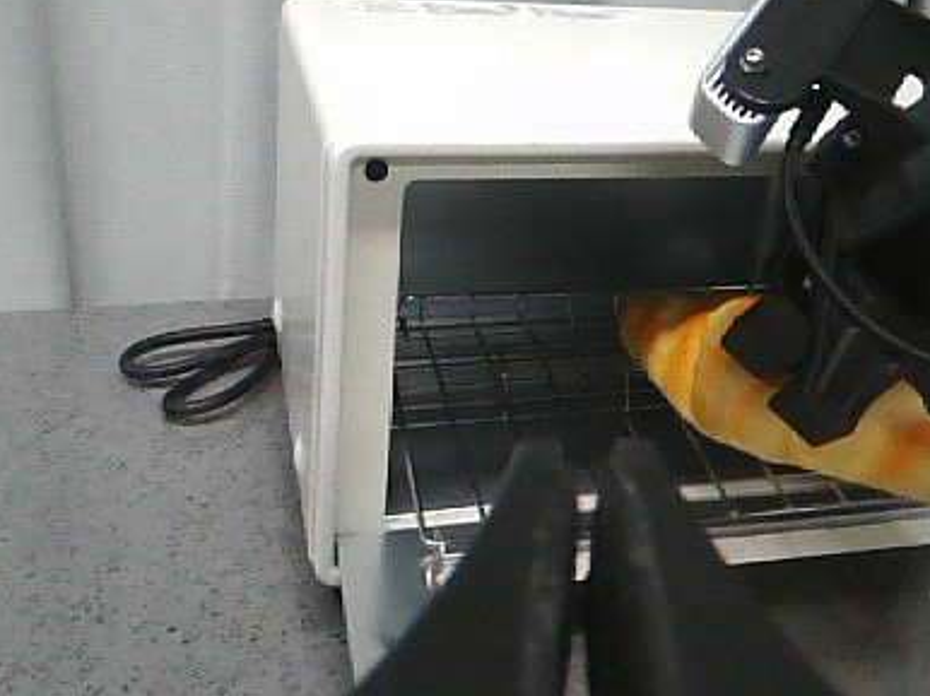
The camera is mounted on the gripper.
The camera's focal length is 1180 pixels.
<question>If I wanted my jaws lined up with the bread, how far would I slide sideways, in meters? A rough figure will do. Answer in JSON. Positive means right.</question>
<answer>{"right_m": 0.12}</answer>
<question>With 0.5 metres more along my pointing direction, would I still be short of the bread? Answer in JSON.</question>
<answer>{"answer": false}</answer>
